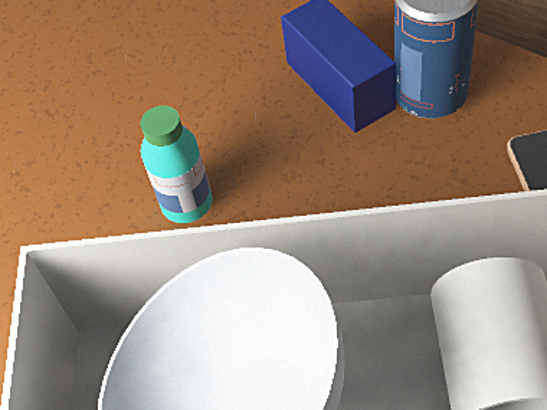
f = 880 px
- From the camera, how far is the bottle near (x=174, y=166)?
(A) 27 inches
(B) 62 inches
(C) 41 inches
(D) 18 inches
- (A) 27 inches
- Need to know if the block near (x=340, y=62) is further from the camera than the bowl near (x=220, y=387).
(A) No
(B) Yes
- (B) Yes
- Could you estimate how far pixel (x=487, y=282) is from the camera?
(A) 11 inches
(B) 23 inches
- (B) 23 inches
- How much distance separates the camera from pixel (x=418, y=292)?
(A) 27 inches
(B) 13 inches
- (A) 27 inches
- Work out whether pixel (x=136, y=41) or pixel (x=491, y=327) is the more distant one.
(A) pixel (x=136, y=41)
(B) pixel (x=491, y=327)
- (A) pixel (x=136, y=41)
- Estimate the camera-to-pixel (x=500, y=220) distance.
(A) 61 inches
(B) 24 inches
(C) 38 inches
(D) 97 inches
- (B) 24 inches
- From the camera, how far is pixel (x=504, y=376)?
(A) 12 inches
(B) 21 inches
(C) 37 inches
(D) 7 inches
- (B) 21 inches
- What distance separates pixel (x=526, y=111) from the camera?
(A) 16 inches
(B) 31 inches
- (B) 31 inches
